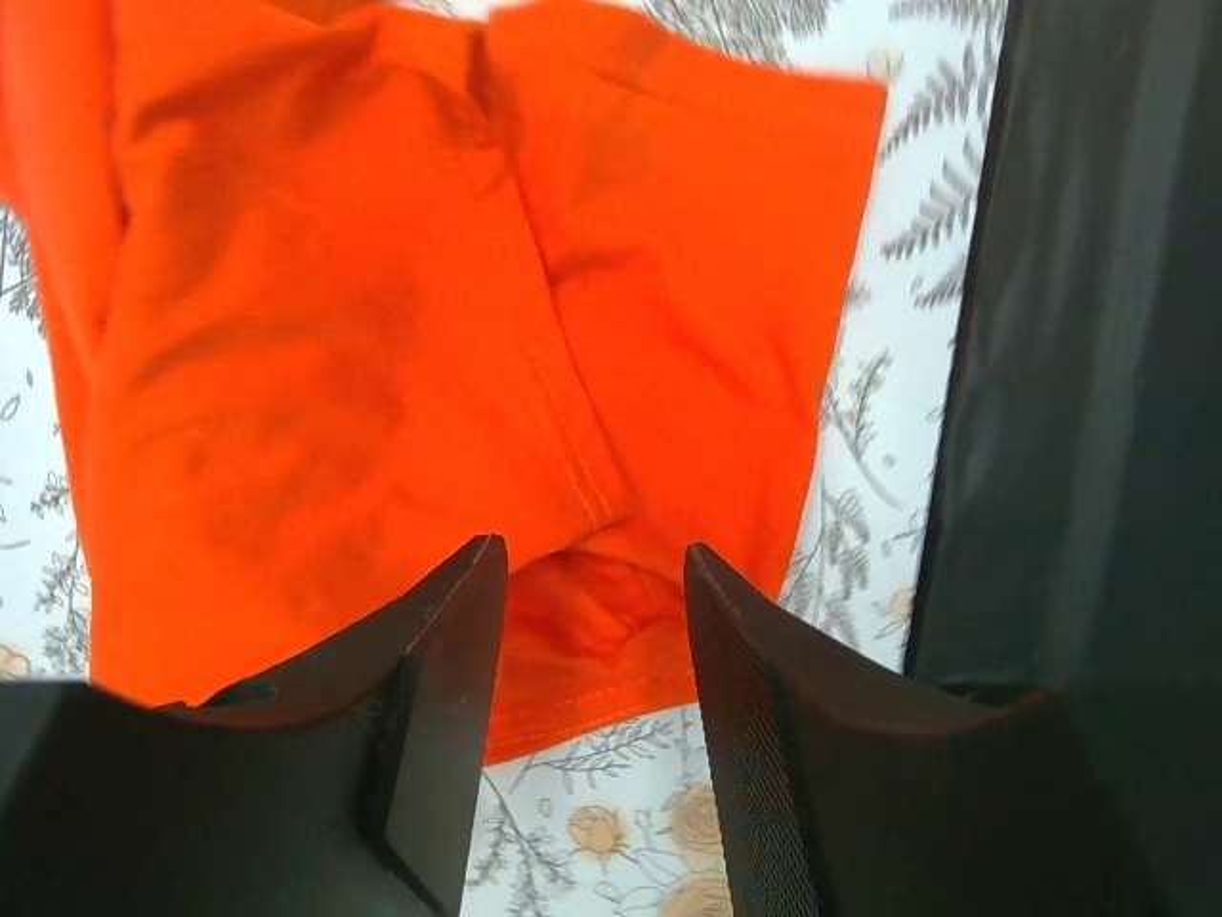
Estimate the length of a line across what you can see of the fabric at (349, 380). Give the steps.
Real size ≈ 23.2 cm
Edge pixels: (56, 380), (821, 380)
Size in pixels = 821 − 56 = 765 px
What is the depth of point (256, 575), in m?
0.20
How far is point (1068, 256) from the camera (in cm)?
24.2
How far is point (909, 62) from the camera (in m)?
0.23
